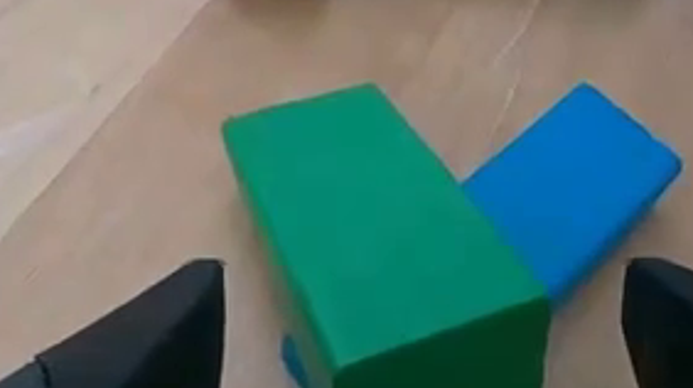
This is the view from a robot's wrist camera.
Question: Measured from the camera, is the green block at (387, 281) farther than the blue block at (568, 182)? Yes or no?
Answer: No.

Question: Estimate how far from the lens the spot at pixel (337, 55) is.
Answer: 16.9cm.

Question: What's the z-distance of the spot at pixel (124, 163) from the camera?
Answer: 15.1cm.

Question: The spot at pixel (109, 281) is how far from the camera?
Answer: 13.9cm.

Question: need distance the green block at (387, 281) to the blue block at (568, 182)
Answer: 4.8cm.

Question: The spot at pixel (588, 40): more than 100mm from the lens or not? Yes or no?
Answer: Yes.

